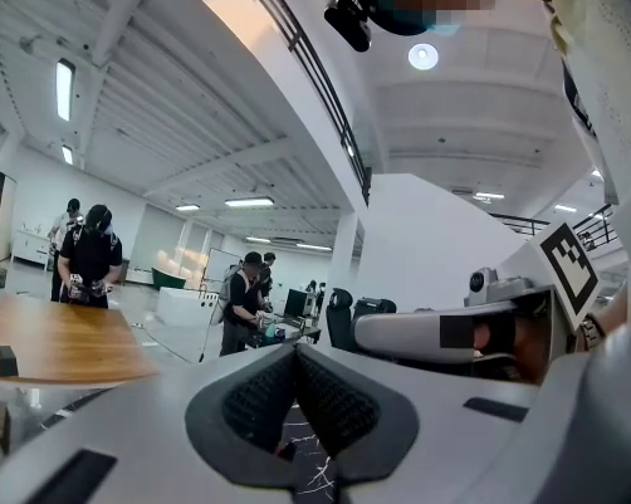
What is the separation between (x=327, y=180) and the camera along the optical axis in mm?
2395

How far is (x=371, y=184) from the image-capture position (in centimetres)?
436.8

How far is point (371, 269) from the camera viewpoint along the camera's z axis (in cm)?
391.3

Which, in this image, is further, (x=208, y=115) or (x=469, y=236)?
(x=469, y=236)

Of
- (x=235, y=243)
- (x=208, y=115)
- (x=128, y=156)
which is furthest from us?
(x=235, y=243)

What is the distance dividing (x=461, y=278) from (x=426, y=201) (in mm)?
1749

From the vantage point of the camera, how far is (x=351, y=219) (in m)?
3.255

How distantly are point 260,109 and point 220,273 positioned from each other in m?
4.924

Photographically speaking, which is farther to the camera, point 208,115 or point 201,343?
point 201,343

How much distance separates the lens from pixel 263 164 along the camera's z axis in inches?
106.20

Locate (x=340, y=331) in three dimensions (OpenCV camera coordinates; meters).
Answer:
(0.204, 0.637, 1.466)

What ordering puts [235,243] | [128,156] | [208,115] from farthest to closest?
[235,243] > [128,156] > [208,115]

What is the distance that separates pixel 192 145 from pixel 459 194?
30.637ft

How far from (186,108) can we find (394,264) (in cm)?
422.6

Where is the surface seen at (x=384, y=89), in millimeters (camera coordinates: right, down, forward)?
(1834, -4110, 3905)

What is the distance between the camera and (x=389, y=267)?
3810 millimetres

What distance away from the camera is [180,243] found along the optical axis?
5322 mm

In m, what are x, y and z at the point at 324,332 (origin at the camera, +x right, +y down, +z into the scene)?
(0.156, 1.217, 2.747)

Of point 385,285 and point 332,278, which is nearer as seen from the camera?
point 332,278

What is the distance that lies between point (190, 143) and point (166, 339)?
125.41 inches

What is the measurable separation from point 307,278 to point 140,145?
5.688 meters

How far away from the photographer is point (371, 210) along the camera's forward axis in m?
4.213

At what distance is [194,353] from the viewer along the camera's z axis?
7.765ft
